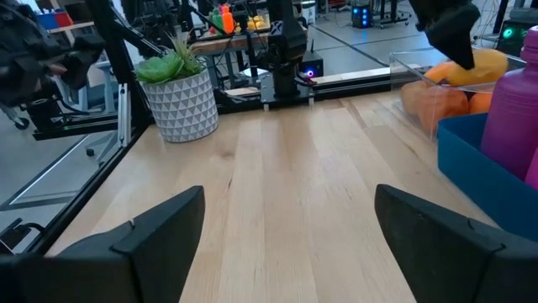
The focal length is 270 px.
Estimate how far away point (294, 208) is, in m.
0.350
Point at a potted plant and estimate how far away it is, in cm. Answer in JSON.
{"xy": [172, 75], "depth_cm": 50.6}
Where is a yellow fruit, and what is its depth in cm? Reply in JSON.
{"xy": [490, 68], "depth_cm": 42.5}
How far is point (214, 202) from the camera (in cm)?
38.1
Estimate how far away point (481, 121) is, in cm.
35.5
